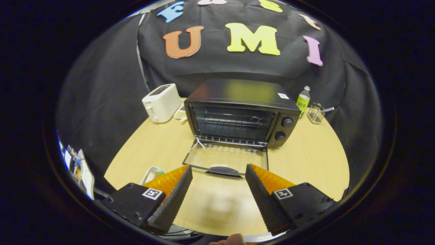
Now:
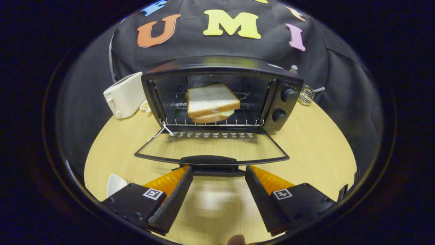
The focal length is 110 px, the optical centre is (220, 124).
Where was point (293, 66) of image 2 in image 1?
[305, 88]
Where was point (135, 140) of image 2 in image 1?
[171, 143]
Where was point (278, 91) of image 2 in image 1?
[279, 120]
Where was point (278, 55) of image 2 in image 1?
[296, 72]
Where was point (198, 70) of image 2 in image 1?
[223, 104]
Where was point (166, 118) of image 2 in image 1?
[199, 134]
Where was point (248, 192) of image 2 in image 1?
[246, 187]
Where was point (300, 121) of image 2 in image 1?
[304, 139]
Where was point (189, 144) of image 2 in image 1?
[213, 150]
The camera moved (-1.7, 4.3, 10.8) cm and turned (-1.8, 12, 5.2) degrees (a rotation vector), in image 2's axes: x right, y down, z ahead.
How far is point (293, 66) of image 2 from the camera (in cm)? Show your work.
In image 1: (305, 88)
Lens distortion: too large to triangulate
Depth ≈ 33.2 cm
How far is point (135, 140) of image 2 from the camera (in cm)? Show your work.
In image 1: (171, 143)
Lens distortion: too large to triangulate
Depth ≈ 25.3 cm
